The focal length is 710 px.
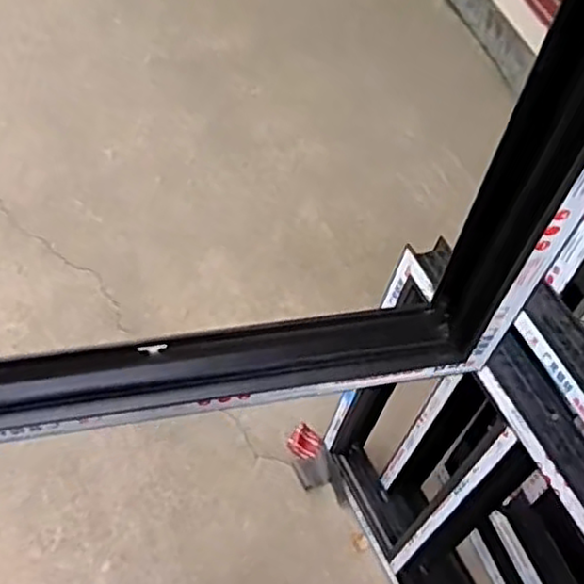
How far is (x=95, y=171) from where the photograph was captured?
82.73 inches

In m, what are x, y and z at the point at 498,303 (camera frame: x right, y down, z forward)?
(0.193, 0.012, 0.655)

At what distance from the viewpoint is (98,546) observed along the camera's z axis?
4.956 ft

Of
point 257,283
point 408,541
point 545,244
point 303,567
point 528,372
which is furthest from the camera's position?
point 257,283

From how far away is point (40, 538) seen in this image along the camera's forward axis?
5.004 ft

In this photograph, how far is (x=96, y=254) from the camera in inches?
76.52

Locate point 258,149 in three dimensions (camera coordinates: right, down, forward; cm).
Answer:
(-9.1, -39.7, 209.9)

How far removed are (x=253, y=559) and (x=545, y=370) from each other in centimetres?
83.1

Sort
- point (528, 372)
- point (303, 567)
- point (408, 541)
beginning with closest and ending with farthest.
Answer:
point (528, 372), point (408, 541), point (303, 567)

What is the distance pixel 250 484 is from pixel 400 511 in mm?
342

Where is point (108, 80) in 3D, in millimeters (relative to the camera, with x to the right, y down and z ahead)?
(-538, -617, 2254)

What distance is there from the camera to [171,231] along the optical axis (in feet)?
6.471

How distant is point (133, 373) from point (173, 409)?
5.4 centimetres

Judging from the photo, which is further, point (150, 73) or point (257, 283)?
point (150, 73)

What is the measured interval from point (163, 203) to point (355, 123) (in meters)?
0.591

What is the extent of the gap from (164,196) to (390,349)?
55.44 inches

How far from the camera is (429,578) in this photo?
137.0 cm

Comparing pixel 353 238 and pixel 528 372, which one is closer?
pixel 528 372

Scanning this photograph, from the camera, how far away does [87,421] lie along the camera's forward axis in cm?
72.0

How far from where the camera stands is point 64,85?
7.333ft

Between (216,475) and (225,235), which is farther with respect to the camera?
(225,235)

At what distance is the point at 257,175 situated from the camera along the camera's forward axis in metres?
2.043

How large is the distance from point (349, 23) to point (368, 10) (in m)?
0.084
